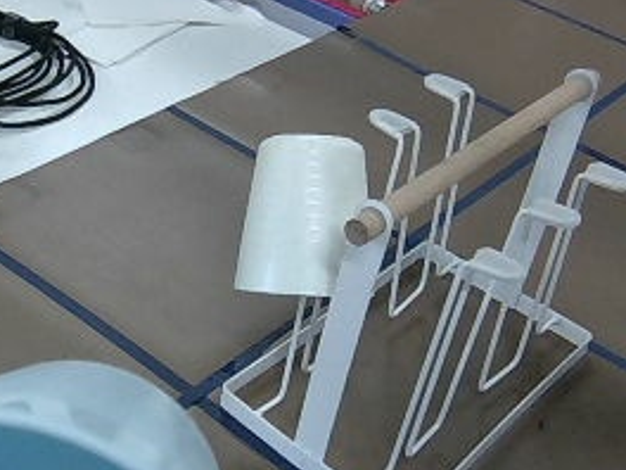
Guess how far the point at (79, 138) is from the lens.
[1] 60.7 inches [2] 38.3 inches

[2] 38.3 inches

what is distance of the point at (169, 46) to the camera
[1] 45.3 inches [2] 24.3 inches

[1] 45.3 inches

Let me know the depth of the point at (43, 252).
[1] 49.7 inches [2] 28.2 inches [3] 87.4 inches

[2] 28.2 inches

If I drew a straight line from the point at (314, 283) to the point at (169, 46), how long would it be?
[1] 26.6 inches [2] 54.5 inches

[1] 26.6 inches

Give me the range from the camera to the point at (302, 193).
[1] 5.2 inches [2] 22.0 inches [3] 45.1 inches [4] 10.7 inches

[2] 22.0 inches

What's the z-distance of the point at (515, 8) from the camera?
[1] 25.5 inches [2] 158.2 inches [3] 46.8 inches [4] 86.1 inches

[3] 46.8 inches

